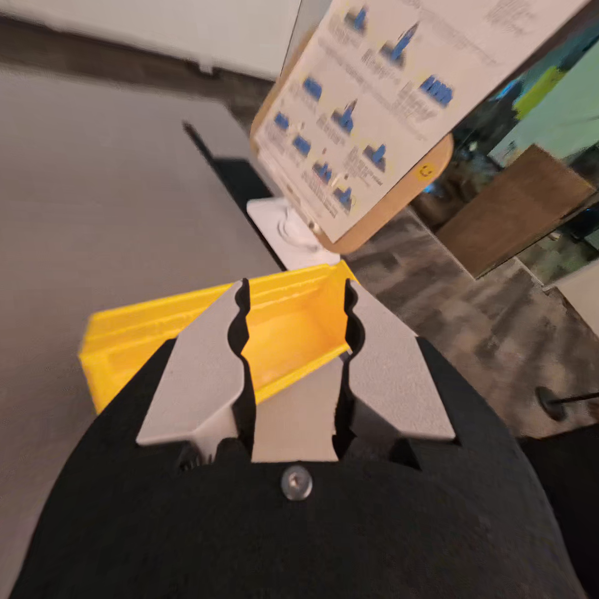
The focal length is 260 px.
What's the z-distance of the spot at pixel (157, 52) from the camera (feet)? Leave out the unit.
8
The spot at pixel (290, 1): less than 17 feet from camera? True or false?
True.
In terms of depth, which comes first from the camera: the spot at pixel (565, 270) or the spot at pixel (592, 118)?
spot at pixel (565, 270)
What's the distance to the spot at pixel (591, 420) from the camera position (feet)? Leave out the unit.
7
